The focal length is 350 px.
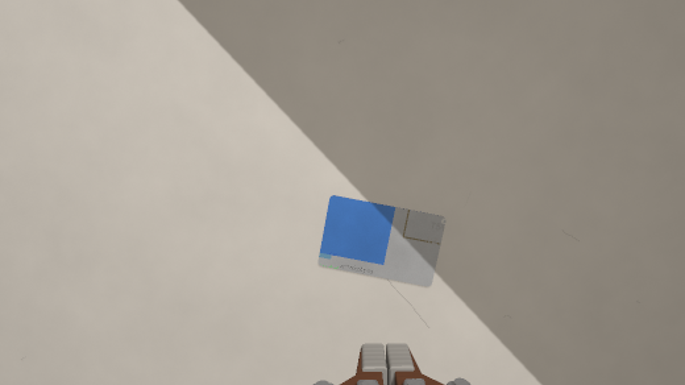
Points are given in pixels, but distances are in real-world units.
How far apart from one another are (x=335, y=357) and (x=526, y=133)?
0.714 feet

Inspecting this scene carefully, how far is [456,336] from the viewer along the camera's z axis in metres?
0.26

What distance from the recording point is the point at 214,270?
0.27 metres

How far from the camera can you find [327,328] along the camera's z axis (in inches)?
10.48

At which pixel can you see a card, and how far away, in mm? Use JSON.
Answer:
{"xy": [381, 240], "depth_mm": 253}

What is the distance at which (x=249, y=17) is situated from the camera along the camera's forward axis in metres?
0.24

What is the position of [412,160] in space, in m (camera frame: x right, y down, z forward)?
(0.051, -0.023, 0.245)

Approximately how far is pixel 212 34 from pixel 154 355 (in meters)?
0.24

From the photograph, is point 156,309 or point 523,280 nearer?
point 523,280

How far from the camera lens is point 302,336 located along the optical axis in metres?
0.27

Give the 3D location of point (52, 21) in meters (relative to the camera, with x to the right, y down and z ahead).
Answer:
(-0.203, -0.120, 0.253)

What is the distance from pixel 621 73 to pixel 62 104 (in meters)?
0.39

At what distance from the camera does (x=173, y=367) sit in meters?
0.28

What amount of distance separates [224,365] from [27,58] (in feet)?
0.87

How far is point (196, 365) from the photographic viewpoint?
0.914ft

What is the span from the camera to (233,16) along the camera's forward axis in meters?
0.24
